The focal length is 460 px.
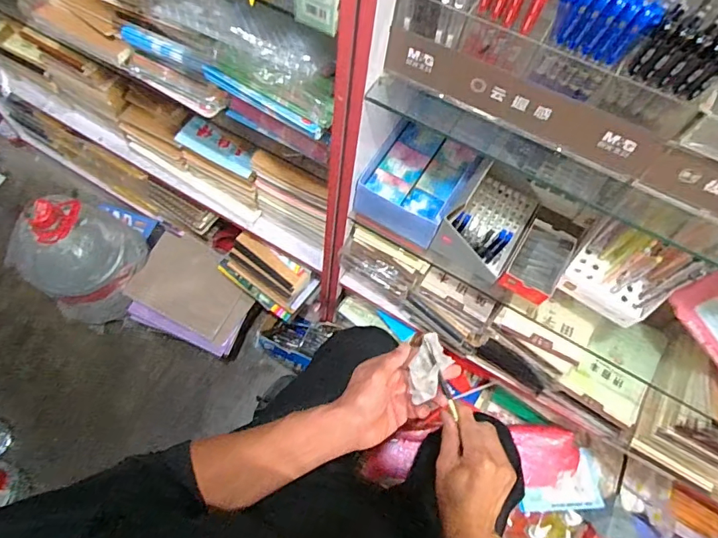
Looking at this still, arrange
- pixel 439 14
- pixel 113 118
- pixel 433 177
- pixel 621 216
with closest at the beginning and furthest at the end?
pixel 439 14 < pixel 621 216 < pixel 433 177 < pixel 113 118

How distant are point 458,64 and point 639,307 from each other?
1.418 ft

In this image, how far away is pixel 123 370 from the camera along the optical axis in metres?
1.269

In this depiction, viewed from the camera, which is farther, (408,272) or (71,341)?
(71,341)

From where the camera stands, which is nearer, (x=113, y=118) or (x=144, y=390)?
(x=113, y=118)

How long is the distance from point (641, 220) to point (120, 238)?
105.0 centimetres

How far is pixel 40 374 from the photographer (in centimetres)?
127.1

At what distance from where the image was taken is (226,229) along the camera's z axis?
1.244 meters

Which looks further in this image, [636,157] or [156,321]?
[156,321]

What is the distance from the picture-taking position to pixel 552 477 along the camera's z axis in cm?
105.5

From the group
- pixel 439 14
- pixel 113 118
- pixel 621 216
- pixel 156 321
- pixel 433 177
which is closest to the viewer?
pixel 439 14

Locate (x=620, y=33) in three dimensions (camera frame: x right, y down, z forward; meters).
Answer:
(0.211, -0.191, 0.392)

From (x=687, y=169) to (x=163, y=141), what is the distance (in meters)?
0.978

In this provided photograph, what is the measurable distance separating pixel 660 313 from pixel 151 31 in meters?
0.967

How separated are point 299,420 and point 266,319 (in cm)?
69.3

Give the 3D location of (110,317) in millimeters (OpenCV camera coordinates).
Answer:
(-697, 137, 1228)

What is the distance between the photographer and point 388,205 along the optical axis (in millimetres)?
719

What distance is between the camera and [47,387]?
1.260 meters

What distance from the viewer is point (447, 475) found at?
0.547 meters

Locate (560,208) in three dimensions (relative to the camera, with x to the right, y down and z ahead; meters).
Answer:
(0.322, -0.098, 0.770)

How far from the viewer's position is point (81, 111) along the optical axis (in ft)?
3.472

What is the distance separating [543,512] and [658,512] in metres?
0.240

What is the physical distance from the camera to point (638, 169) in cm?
48.2
